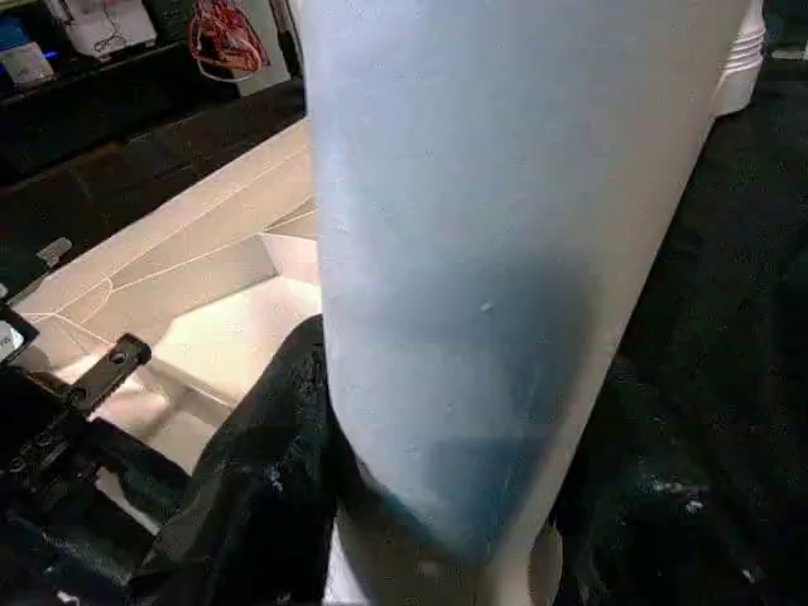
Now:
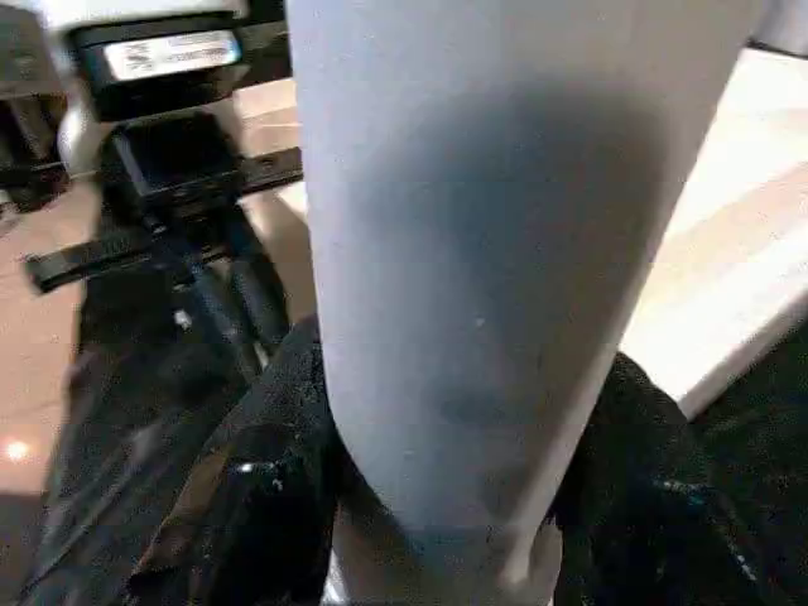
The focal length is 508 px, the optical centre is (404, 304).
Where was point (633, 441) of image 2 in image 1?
on the gripper
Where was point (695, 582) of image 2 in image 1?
on the gripper
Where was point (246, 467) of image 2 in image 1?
on the gripper
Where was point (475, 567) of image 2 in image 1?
moved
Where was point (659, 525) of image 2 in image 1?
on the gripper
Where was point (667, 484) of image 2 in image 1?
on the gripper
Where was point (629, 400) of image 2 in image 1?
on the gripper
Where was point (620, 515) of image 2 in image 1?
on the gripper
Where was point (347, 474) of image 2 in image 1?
on the gripper
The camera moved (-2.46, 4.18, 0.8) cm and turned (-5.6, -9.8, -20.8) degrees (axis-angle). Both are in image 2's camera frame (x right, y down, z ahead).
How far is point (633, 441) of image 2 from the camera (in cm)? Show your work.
Same point in image 1: it moves with the camera, so can't triangulate
Depth by eye ≈ 6.5 cm
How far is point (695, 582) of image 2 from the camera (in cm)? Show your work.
Same point in image 1: it moves with the camera, so can't triangulate
Depth by eye ≈ 5.5 cm
